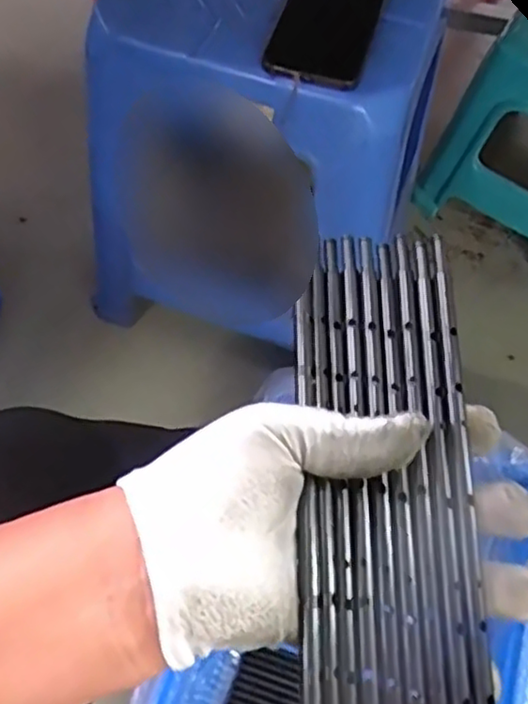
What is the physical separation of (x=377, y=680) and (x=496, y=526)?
0.234 feet

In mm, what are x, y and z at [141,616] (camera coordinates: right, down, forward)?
(-41, 88, 232)

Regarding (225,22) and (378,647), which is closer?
(378,647)

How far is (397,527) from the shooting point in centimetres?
26.8

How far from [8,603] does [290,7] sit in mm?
472

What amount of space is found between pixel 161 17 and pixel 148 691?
56.1cm

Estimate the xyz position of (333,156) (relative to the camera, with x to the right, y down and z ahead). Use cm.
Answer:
(5.7, -15.8, 53.9)

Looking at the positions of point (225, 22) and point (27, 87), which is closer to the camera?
point (225, 22)

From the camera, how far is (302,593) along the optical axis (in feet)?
0.83

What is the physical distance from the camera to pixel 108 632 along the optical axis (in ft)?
0.75

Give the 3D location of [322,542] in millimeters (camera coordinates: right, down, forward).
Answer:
(22, 72, 264)

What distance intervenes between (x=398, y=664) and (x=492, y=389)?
2.168ft

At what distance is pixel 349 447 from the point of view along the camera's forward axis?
24.9cm

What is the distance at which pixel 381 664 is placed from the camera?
257 mm

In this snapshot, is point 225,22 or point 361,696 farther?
point 225,22

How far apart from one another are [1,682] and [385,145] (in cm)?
45.1

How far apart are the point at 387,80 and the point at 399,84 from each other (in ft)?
0.04

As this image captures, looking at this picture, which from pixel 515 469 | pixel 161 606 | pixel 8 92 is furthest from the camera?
pixel 8 92

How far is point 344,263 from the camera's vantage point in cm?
30.6

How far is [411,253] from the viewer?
0.30 m

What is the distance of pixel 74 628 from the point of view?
0.23 metres

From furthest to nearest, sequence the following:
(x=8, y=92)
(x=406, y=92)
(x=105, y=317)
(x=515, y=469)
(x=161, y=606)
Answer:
(x=8, y=92)
(x=105, y=317)
(x=515, y=469)
(x=406, y=92)
(x=161, y=606)

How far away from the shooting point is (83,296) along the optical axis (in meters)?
0.89
